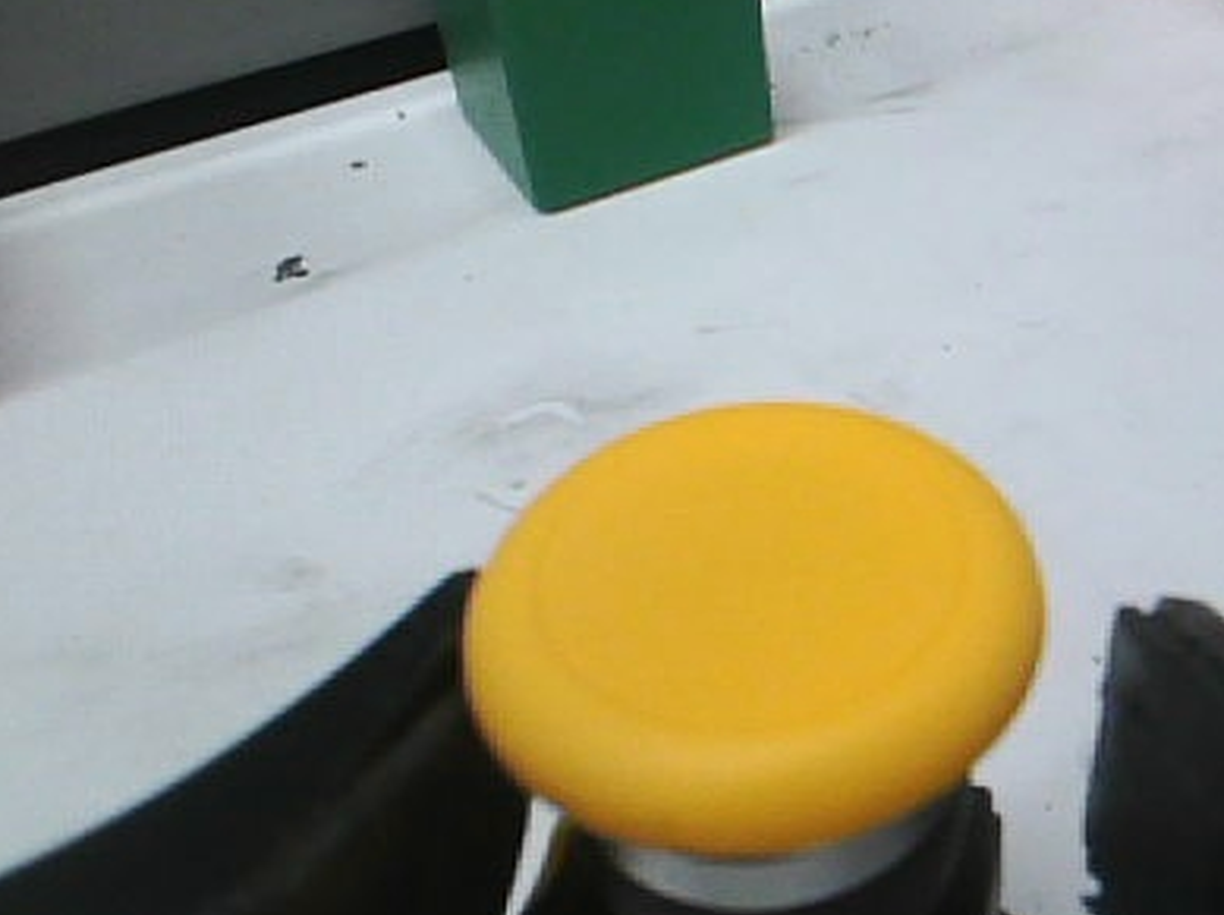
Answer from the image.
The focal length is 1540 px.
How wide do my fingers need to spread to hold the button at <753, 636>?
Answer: It's about 3.7 centimetres across.
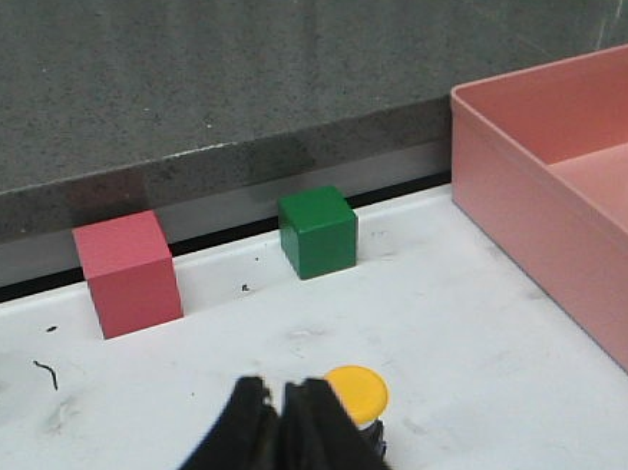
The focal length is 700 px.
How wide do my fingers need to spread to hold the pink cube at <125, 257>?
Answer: It's about 5.8 centimetres across.
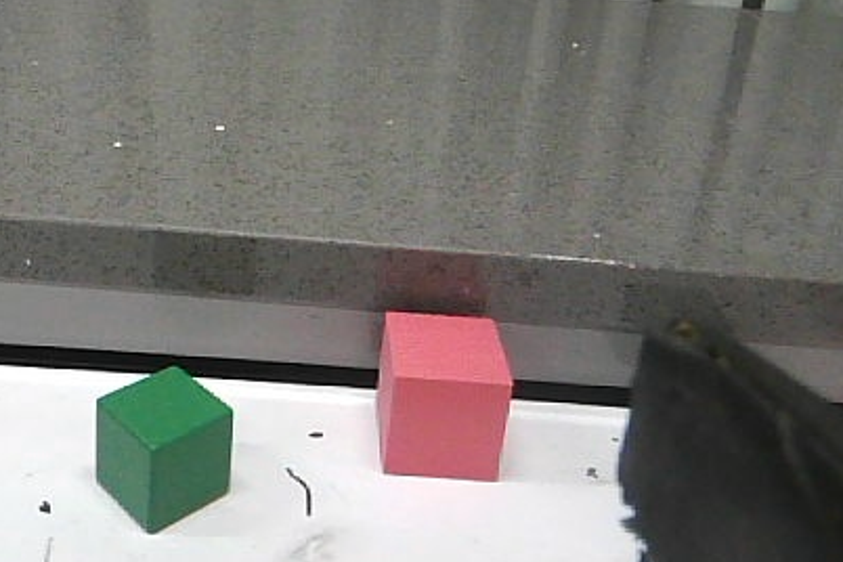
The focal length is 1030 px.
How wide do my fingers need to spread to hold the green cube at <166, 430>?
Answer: It's about 7.5 centimetres across.
